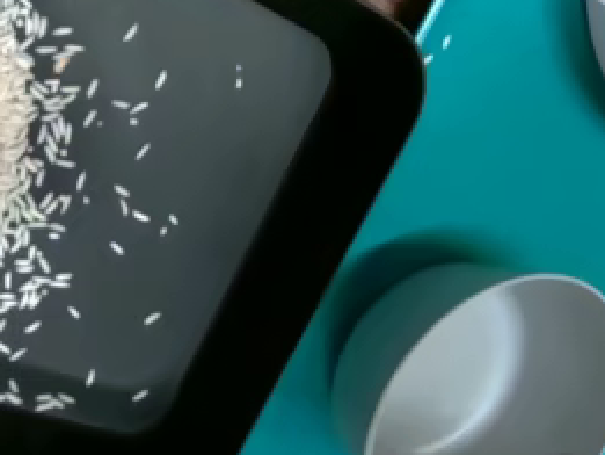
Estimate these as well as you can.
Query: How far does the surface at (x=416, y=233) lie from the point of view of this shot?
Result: 31.5cm
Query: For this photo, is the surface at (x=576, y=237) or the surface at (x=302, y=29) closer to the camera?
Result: the surface at (x=302, y=29)
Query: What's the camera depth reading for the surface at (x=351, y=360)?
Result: 29.3cm
